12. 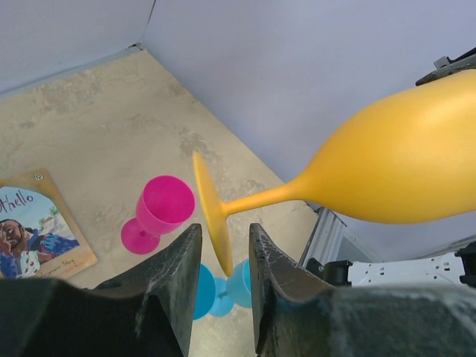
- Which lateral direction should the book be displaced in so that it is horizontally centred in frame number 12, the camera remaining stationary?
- right
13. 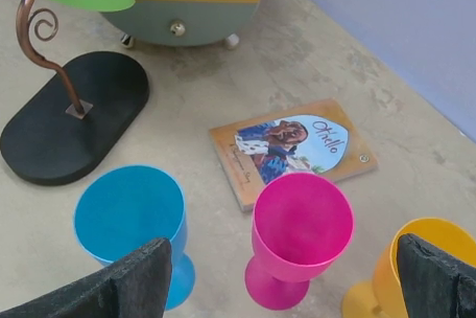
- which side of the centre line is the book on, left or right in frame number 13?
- right
